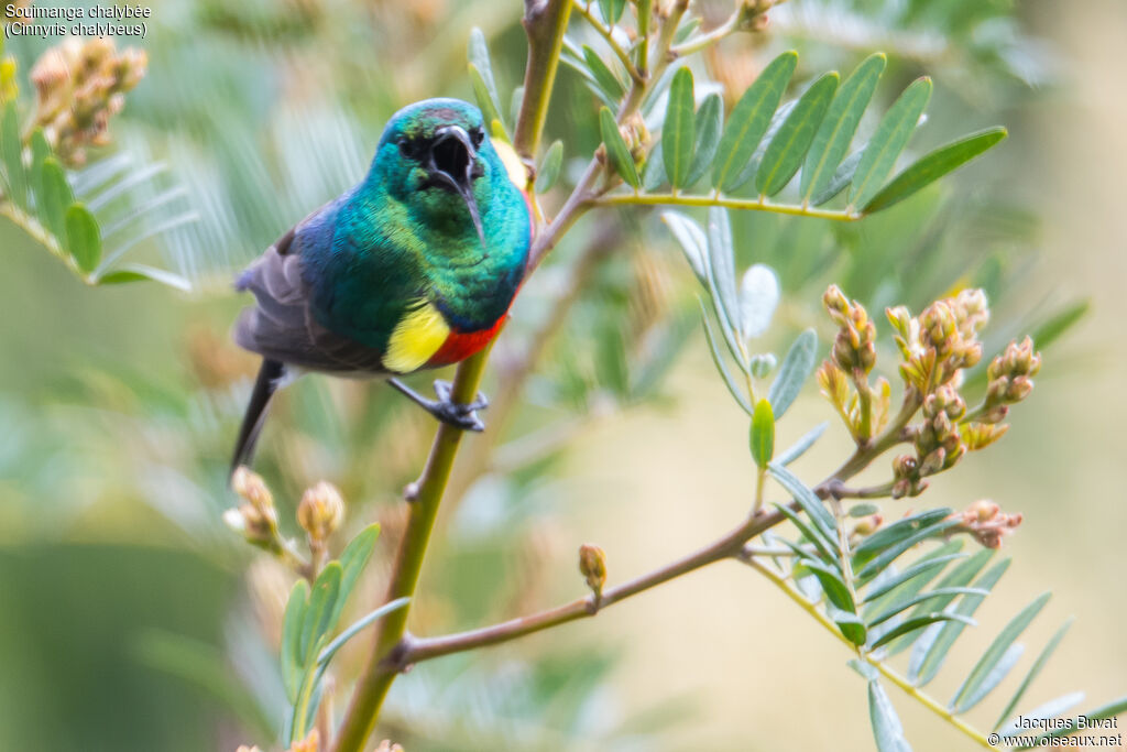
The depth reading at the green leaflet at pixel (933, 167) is 0.267 m.
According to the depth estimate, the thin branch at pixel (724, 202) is 0.281 m from the camera.
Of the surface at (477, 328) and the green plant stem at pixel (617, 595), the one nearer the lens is the green plant stem at pixel (617, 595).
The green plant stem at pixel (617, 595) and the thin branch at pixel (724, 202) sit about 0.070 m from each other.
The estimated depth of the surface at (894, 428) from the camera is 0.267 m.
